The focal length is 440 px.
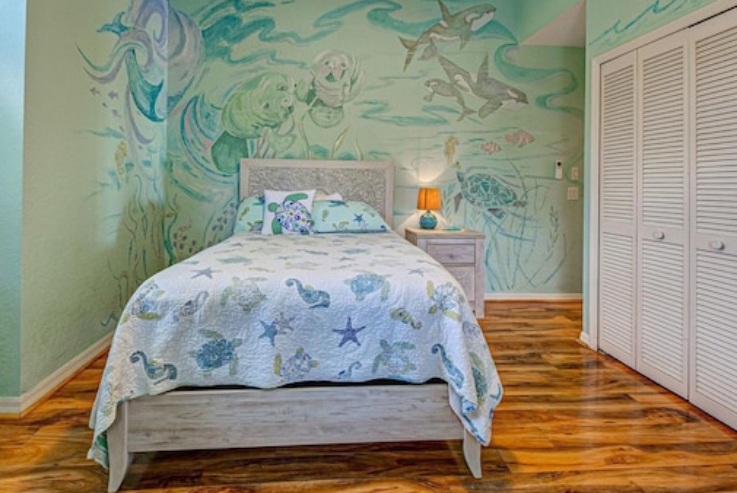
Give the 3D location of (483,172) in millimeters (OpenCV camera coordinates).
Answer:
(1029, -673, 4019)

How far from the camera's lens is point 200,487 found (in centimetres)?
144

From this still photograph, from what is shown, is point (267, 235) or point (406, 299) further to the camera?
point (267, 235)

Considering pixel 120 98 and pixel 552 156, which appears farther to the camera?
pixel 552 156

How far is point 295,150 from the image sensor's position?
3.70m

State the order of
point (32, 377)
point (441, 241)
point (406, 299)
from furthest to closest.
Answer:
1. point (441, 241)
2. point (32, 377)
3. point (406, 299)

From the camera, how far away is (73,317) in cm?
225

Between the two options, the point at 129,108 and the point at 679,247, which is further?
the point at 129,108

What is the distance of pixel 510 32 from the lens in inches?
155

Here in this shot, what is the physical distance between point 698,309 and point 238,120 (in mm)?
3304

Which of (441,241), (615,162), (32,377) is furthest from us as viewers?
(441,241)

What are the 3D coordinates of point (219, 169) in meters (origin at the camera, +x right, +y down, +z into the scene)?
(-1.29, -0.66, 3.63)

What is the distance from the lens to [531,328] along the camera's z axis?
3.34 metres

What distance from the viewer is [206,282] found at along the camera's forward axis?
4.74 feet

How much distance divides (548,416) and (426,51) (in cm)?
308

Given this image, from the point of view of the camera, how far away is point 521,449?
1.76m

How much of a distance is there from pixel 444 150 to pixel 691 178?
203 cm

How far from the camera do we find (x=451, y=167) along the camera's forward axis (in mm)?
3974

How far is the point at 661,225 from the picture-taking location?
7.80 ft

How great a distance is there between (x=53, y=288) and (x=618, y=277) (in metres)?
3.12

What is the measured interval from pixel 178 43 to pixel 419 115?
215 centimetres

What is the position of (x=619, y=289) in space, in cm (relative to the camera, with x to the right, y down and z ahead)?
(148, 25, 274)

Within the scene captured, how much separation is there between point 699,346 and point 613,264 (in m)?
0.71
